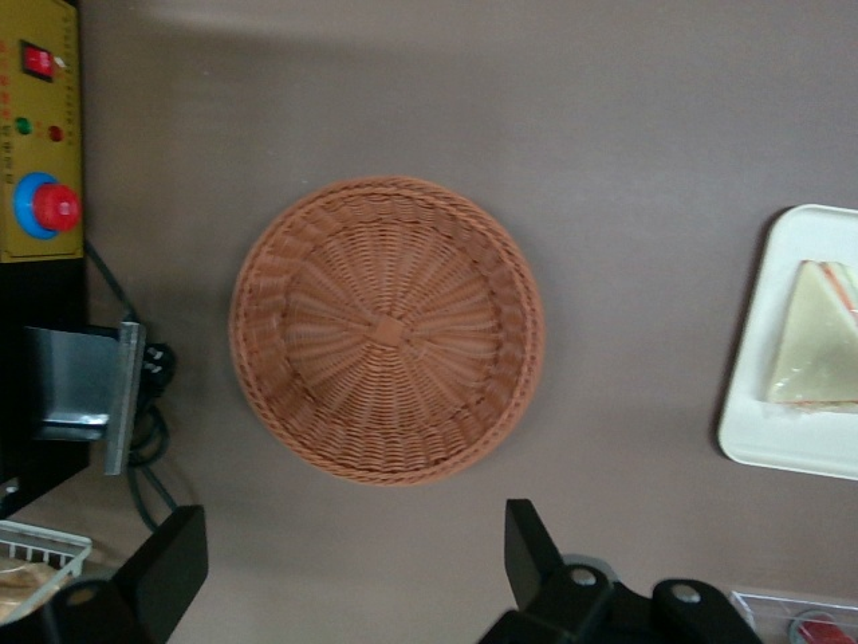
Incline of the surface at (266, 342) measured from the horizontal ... 56°
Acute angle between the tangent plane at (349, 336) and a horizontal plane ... 3°
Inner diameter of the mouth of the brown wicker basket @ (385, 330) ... 27.4 centimetres
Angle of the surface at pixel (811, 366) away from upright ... 89°
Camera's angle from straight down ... 10°
